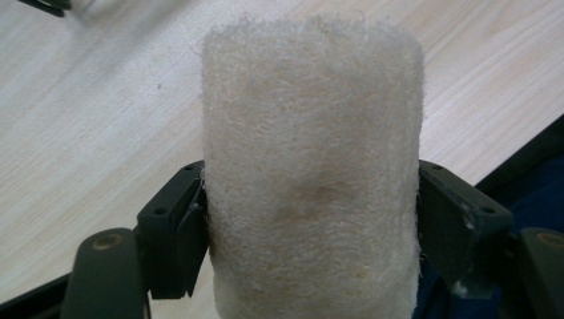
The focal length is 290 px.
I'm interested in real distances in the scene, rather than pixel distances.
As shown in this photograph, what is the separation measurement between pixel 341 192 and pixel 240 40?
1.61 inches

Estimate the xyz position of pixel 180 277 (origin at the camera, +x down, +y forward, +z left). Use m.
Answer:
(0.028, 0.069, 0.024)

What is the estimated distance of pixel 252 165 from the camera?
0.221 feet

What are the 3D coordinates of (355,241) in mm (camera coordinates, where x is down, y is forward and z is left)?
(20, 70, -18)

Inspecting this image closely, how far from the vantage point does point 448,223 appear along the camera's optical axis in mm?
74

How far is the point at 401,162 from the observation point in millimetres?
71

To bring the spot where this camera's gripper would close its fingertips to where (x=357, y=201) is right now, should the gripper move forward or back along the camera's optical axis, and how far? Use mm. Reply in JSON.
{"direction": "back", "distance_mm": 45}

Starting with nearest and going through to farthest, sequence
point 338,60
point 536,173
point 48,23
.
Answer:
point 338,60
point 48,23
point 536,173

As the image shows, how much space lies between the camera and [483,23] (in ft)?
0.502

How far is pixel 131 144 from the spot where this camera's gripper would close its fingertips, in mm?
90

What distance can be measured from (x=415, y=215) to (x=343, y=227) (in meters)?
0.029

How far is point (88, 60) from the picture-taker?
12.9 cm

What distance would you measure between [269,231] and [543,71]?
0.194 metres

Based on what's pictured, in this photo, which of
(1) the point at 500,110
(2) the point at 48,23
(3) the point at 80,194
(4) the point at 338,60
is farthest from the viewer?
(1) the point at 500,110

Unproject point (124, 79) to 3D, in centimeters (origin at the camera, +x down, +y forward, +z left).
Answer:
(-3.8, 13.4, 7.4)

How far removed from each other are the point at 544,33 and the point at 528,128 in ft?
0.174

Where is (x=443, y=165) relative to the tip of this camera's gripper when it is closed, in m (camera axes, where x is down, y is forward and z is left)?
(-0.004, 0.058, -0.087)

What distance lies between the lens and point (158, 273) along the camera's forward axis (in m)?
0.068

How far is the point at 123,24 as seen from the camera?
0.128 metres

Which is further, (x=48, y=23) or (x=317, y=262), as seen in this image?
(x=48, y=23)

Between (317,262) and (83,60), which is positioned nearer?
(317,262)

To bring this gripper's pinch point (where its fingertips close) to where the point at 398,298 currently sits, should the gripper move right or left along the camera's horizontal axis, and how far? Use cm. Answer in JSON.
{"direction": "right", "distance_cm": 2.2}

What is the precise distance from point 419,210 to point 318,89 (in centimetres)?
5.1

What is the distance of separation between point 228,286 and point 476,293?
63 mm

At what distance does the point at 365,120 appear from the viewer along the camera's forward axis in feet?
0.211

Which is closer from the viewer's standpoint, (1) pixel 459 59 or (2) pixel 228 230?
(2) pixel 228 230

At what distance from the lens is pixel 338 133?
6.4 centimetres
